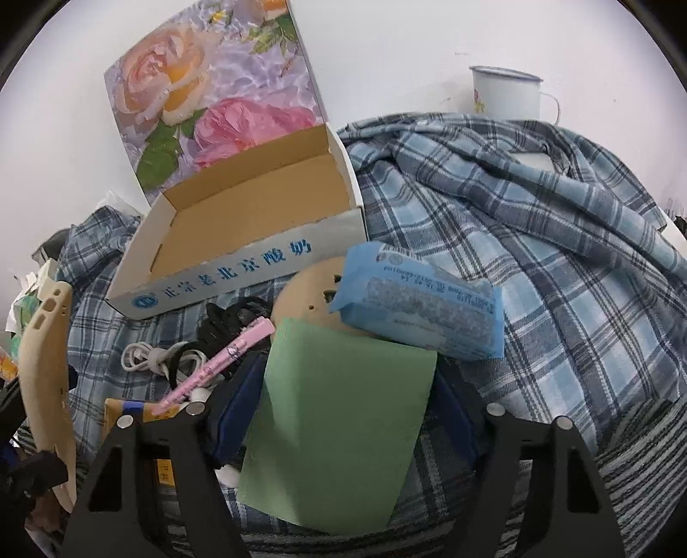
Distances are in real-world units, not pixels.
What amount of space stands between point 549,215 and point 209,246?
0.958 ft

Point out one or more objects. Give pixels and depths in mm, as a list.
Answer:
- blue packet [421,309]: 106 mm
- rose panel [206,89]: 228 mm
- pink pen [219,365]: 121 mm
- green sheet [338,421]: 97 mm

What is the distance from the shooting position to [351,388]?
3.99 inches

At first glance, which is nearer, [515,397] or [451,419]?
[451,419]

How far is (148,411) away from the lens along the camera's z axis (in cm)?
11.4

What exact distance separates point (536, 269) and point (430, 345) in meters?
0.10

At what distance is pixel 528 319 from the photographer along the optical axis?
0.403 feet

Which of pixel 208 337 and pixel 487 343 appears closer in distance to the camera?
pixel 487 343

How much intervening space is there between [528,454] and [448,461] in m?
0.05

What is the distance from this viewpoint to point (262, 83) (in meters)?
0.23

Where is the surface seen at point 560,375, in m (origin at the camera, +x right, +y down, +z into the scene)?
(0.115, 0.047, 0.098)

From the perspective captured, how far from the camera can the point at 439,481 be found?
0.293 ft

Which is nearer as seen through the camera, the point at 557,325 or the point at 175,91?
the point at 557,325

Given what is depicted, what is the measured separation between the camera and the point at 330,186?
0.786 feet

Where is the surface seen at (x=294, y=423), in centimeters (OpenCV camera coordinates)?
(-1.9, 5.5, 9.4)

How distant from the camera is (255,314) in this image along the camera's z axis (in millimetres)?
152

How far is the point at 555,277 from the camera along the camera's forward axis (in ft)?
0.44

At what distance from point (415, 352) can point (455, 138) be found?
20.0 centimetres
